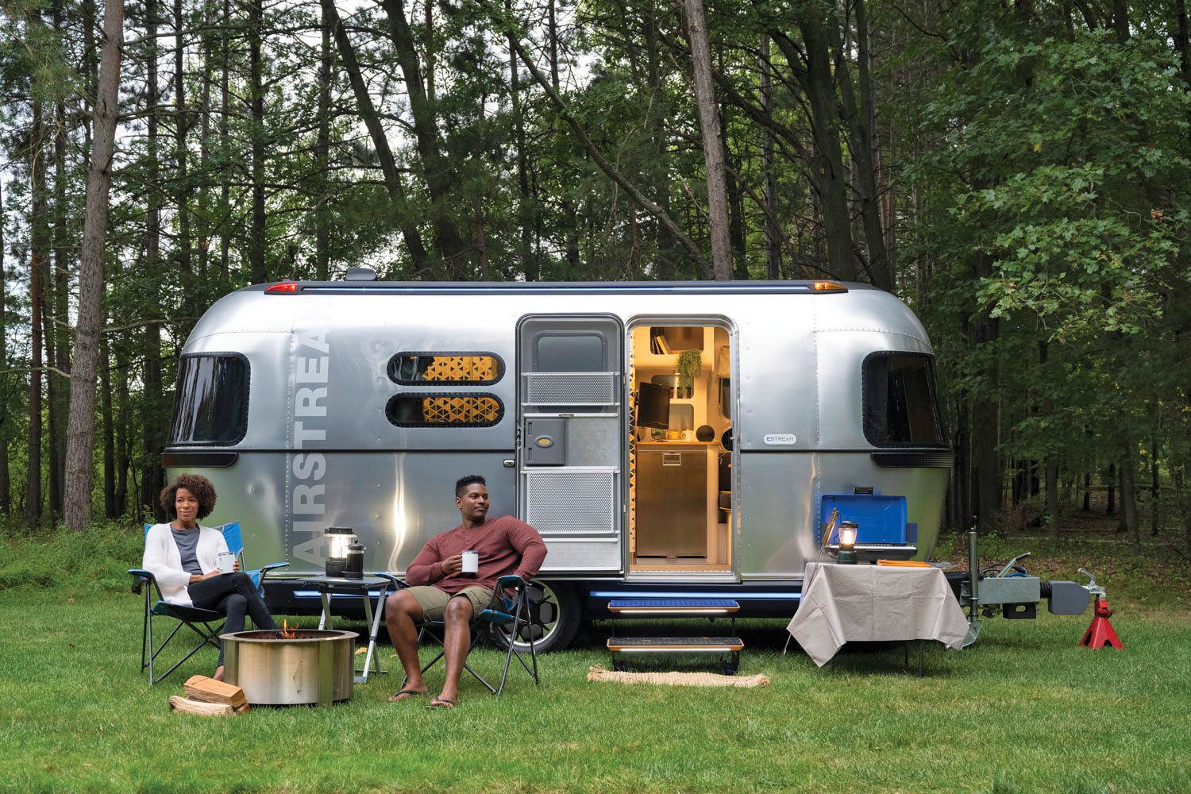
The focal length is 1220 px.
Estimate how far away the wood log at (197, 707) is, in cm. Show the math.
Edges: (168, 701), (234, 713)
True size ≈ 30.3 cm
Size in pixels = √((234 − 168)² + (713 − 701)²) = 67 px
Distance = focal length × true size ÷ size in pixels = 1220 × 30.3 ÷ 67 = 551.7 cm
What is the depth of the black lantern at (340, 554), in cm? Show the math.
Edges: (340, 527), (340, 576)
True size ≈ 28.9 cm
Size in pixels = 576 − 527 = 49 px
Distance = focal length × true size ÷ size in pixels = 1220 × 28.9 ÷ 49 = 719.6 cm
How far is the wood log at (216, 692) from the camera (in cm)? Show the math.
Edges: (183, 684), (247, 700)
True size ≈ 30.0 cm
Size in pixels = √((247 − 183)² + (700 − 684)²) = 66 px
Distance = focal length × true size ÷ size in pixels = 1220 × 30.0 ÷ 66 = 554.5 cm
